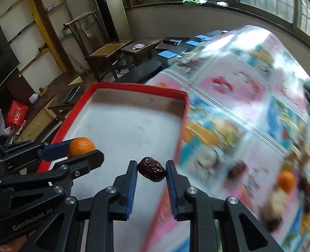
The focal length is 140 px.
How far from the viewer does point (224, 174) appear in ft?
0.526

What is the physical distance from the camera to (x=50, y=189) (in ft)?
0.218

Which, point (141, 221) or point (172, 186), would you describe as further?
point (141, 221)

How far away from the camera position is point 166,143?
0.196 metres

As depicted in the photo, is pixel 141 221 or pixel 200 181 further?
pixel 200 181

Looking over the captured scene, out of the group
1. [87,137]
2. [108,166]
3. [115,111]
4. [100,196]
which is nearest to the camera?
[100,196]

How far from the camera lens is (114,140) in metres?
0.207

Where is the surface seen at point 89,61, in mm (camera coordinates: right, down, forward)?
(-745, -746, 1308)

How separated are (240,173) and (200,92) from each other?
16.1cm

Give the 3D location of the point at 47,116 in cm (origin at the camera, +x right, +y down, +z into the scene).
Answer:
(-125.2, -13.1, 123.5)

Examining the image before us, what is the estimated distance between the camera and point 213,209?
65 mm

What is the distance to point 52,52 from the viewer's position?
3.812ft

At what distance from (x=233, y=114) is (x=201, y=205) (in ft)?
0.650

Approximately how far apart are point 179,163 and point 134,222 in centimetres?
10.0

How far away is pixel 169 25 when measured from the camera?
120.3cm

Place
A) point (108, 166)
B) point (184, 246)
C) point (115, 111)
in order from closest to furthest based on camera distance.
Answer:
point (184, 246)
point (108, 166)
point (115, 111)

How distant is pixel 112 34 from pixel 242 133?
179.6cm

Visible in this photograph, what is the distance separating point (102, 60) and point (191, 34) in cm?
94.0

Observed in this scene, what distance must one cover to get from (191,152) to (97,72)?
1.646m

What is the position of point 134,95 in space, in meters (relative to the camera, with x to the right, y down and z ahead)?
(-0.040, -0.058, 0.254)

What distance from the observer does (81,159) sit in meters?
0.108

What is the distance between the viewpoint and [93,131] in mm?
223

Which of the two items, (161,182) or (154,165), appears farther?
(161,182)
